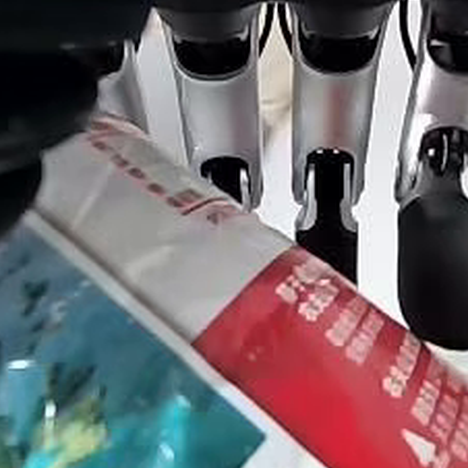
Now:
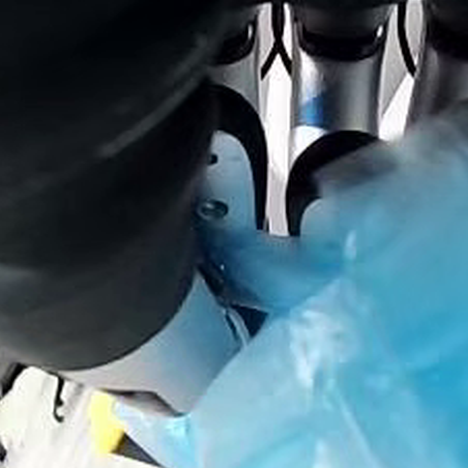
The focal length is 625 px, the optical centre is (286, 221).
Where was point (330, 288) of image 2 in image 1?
out of view
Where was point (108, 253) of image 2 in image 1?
on the gripper
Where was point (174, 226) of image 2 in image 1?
on the gripper
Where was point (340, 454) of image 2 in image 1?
out of view
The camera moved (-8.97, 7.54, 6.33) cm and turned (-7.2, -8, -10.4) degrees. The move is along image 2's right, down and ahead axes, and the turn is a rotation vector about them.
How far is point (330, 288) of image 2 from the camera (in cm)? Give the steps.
In image 1: out of view, so can't triangulate
Estimated depth ≈ 10.4 cm
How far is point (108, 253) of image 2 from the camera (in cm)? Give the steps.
In image 1: it moves with the camera, so can't triangulate
Estimated depth ≈ 6.8 cm
